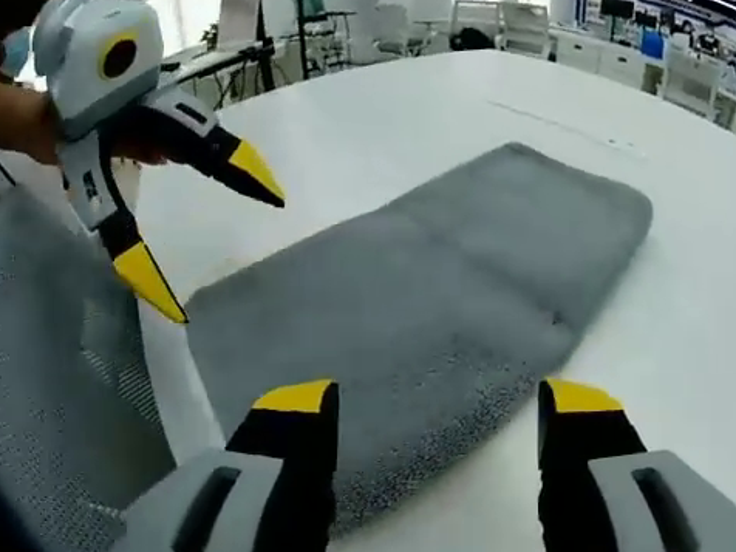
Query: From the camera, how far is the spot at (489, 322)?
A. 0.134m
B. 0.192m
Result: B
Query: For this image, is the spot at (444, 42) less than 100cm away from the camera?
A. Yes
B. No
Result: B
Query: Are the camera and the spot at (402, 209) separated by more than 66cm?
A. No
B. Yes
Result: A
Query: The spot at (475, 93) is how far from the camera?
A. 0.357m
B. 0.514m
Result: B
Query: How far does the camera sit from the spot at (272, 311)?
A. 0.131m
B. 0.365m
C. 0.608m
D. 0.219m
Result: D
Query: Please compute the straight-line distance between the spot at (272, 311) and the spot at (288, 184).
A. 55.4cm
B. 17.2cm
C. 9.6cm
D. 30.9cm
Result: B
